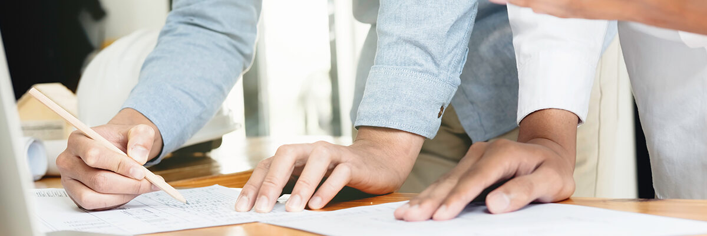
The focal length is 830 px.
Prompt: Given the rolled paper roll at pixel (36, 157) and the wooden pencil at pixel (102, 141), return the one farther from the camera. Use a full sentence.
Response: Between the rolled paper roll at pixel (36, 157) and the wooden pencil at pixel (102, 141), the greater distance from the camera belongs to the rolled paper roll.

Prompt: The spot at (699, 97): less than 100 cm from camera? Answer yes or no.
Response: Yes.

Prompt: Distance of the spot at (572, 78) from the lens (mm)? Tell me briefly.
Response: The spot at (572, 78) sits 826 mm from the camera.

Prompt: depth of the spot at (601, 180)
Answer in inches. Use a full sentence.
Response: From the viewpoint of this photo, the spot at (601, 180) is 50.1 in away.

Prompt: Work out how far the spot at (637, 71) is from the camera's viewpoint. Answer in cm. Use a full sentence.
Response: Along the camera's viewing axis, the spot at (637, 71) is 90.4 cm out.

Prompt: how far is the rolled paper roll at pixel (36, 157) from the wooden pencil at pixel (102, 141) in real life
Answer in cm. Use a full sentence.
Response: The Euclidean distance from the wooden pencil at pixel (102, 141) to the rolled paper roll at pixel (36, 157) measures 36.7 cm.

